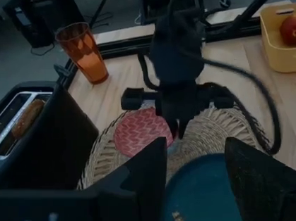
- Is the toast seen at column 25, row 118 located at the right of the gripper, in this picture?
- no
- Along the direction of approach, how far does the toast seen at column 25, row 118 lie ahead of the tips? (Unit: inches)
- 9.8 inches
